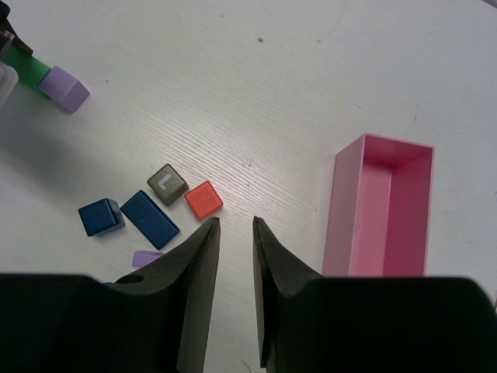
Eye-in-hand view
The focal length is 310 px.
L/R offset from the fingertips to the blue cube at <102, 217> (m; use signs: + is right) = -0.137
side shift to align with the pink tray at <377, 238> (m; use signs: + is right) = 0.153
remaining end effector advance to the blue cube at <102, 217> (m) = 0.084
